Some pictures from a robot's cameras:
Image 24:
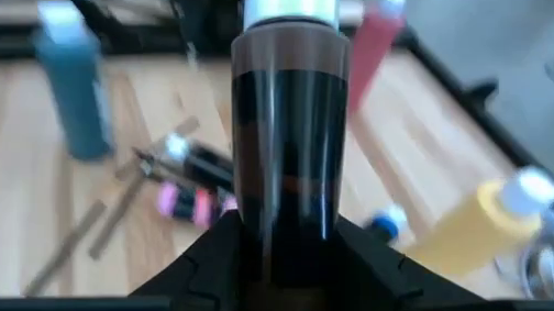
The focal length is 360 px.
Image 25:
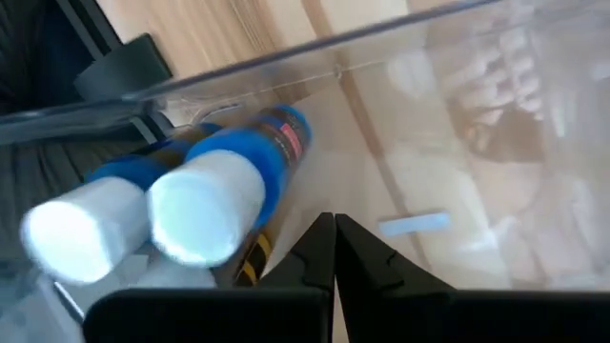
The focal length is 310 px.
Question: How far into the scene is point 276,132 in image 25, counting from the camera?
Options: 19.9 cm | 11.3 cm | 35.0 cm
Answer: 11.3 cm

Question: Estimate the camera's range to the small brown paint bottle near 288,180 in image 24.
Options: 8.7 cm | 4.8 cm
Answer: 8.7 cm

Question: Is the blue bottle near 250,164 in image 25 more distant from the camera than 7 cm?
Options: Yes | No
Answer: Yes

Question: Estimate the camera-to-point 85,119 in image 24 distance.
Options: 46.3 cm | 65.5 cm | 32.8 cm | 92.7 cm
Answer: 32.8 cm

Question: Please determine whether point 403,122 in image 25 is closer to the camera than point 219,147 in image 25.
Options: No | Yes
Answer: No

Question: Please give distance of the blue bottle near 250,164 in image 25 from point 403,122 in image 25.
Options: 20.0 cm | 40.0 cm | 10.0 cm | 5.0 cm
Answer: 10.0 cm

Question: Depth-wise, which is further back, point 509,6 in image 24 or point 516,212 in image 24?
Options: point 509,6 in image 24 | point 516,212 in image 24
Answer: point 509,6 in image 24

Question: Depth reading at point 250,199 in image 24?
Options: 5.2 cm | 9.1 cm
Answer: 9.1 cm

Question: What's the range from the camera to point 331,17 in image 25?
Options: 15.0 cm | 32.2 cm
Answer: 15.0 cm

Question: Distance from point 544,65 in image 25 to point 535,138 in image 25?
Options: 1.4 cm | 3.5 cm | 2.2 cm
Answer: 3.5 cm

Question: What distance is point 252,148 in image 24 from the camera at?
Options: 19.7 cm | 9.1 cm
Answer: 9.1 cm

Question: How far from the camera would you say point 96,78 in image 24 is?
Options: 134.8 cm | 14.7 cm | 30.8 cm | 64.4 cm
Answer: 30.8 cm

